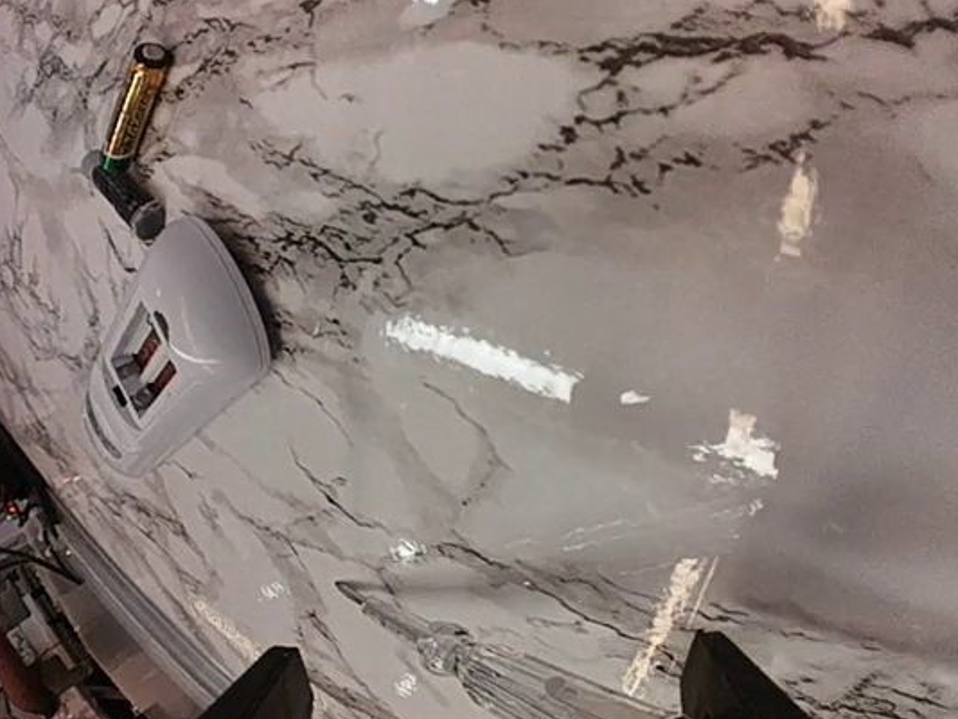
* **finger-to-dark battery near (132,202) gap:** 15.5 cm
